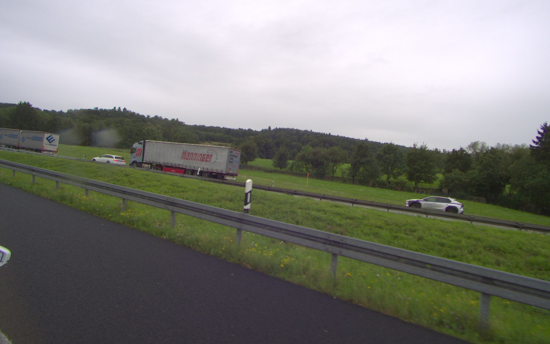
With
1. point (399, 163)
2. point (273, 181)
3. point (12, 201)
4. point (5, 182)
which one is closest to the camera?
point (12, 201)

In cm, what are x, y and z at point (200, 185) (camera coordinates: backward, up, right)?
(-1415, -25, -377)

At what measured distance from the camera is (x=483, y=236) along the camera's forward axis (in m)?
8.00

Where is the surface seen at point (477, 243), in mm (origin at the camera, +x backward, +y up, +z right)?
(-7565, -1653, 5385)

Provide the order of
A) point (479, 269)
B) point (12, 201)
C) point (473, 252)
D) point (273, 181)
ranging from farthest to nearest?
point (273, 181) > point (12, 201) > point (473, 252) > point (479, 269)

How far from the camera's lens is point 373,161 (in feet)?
211

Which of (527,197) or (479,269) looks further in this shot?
(527,197)

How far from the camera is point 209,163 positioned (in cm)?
3341

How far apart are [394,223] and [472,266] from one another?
287cm

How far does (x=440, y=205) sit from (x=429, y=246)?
2053 centimetres

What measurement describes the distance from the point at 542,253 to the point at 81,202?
12320 mm

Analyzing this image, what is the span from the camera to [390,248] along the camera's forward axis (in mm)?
7360

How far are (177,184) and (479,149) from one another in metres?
79.1

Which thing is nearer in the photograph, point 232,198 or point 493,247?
point 493,247

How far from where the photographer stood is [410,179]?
73.3m

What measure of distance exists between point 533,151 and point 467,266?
67785 mm

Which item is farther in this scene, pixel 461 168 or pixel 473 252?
pixel 461 168

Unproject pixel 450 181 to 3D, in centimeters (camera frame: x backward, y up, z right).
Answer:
(-6405, -44, 3943)

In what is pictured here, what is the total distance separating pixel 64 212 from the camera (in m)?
7.04

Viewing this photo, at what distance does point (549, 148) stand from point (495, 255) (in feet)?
209

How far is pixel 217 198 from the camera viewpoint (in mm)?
11110

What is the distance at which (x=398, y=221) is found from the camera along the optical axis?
9.19m

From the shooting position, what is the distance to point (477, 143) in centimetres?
6914
